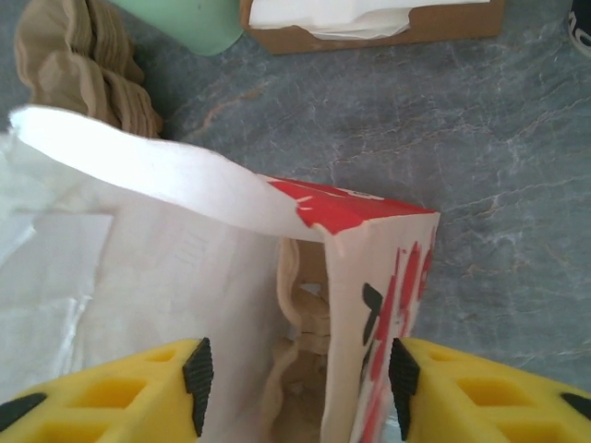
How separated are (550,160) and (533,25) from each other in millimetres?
103

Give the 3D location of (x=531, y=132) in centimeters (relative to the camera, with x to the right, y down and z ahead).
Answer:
(17.5, -6.5, 27.0)

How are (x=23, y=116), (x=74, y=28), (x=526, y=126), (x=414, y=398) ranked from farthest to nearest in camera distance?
(x=74, y=28), (x=526, y=126), (x=23, y=116), (x=414, y=398)

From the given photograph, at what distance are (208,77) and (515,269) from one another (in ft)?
1.159

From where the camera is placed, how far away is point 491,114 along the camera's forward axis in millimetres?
281

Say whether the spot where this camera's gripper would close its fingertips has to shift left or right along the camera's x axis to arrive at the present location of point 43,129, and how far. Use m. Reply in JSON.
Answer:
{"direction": "left", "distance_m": 0.078}

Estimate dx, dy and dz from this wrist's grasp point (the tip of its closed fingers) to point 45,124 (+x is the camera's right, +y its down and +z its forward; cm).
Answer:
(-7.7, -6.4, 1.5)

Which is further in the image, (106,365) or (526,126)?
(526,126)

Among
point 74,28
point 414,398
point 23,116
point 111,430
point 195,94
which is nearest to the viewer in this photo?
point 111,430

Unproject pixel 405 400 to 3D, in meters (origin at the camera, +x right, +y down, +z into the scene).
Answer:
(0.024, 0.042, 0.082)

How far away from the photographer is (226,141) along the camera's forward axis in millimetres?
387

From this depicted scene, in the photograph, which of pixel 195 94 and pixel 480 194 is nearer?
pixel 480 194

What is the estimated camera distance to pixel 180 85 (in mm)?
415

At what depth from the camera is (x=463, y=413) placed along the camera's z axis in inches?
2.30

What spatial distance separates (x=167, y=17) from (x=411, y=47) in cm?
22.1

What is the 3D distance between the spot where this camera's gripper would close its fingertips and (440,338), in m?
0.242

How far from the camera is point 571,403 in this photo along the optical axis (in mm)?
61

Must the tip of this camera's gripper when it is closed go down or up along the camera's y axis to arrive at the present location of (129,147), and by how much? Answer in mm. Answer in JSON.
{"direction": "up", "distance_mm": 56}

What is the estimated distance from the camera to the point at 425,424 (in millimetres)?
70

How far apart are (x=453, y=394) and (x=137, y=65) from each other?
49.8cm

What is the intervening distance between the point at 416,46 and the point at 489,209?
0.150 m

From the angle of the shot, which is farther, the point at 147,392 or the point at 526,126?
the point at 526,126

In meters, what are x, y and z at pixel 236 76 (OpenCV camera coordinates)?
(-0.066, -0.152, 0.383)

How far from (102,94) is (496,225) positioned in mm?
351

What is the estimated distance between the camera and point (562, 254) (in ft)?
0.856

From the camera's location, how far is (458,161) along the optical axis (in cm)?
29.1

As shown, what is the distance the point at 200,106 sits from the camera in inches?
15.85
